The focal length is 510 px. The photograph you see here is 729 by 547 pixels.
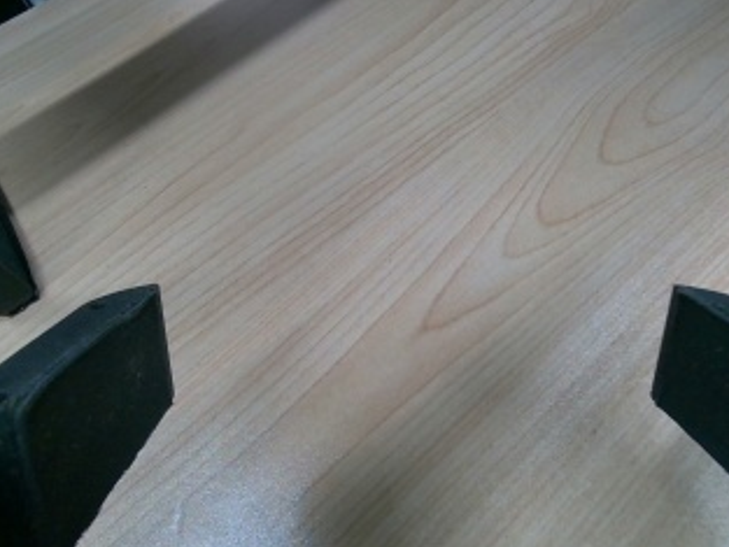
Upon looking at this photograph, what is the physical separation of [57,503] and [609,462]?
15.2 centimetres

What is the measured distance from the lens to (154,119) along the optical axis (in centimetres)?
33.9

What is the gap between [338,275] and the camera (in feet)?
0.74

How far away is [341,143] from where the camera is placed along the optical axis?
0.916 feet

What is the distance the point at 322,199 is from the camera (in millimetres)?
256

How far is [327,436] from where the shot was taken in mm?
182

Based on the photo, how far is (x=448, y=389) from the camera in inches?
7.21

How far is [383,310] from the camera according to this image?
209mm

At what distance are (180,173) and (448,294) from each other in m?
0.18

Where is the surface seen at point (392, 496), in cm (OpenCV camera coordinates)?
(0.9, 7.3, 16.5)

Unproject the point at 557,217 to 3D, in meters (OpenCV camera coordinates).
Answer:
(0.083, -0.024, 0.219)

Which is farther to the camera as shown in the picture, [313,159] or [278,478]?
[313,159]

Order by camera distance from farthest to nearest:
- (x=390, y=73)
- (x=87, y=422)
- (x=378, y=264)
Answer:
(x=390, y=73), (x=378, y=264), (x=87, y=422)

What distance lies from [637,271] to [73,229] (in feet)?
0.94

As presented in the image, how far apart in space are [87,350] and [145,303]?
1.6 centimetres

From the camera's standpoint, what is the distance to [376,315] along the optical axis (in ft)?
0.68

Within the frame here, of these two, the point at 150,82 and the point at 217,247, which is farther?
the point at 150,82

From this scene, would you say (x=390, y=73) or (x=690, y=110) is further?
(x=390, y=73)

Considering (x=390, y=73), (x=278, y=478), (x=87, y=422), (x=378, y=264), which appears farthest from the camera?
(x=390, y=73)

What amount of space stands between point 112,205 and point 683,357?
0.29 m

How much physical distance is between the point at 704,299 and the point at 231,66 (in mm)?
348

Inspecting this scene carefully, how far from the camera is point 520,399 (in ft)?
0.58

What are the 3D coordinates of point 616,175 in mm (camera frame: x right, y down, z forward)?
(112, -44, 226)
